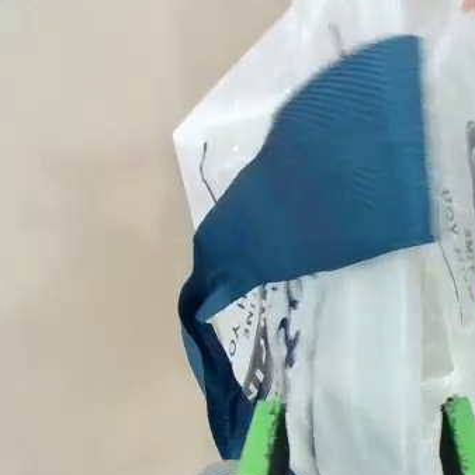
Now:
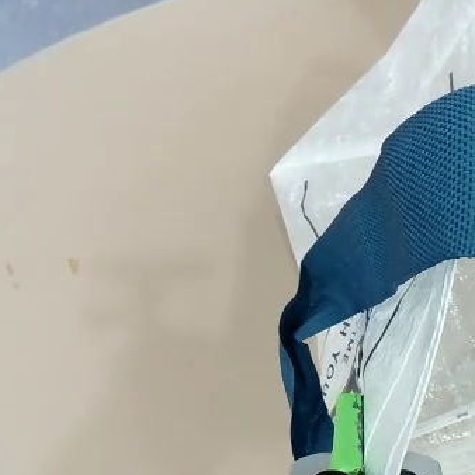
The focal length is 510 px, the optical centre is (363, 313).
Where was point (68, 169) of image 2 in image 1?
out of view
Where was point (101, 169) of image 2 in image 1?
[0, 124]
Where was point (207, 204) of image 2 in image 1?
[101, 176]
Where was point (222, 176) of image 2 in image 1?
[122, 147]
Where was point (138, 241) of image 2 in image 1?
[25, 207]
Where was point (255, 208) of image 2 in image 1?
[150, 187]
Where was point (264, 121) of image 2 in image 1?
[177, 92]
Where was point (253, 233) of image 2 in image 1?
[144, 215]
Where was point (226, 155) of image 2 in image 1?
[130, 124]
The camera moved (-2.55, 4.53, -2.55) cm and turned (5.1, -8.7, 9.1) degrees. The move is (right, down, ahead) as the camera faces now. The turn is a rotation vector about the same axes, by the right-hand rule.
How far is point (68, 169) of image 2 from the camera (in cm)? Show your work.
Same point in image 1: out of view, so can't triangulate
Depth: about 35.7 cm
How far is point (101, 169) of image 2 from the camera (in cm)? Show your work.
Same point in image 1: (0, 124)
Lens distortion: too large to triangulate
Depth: about 36.4 cm
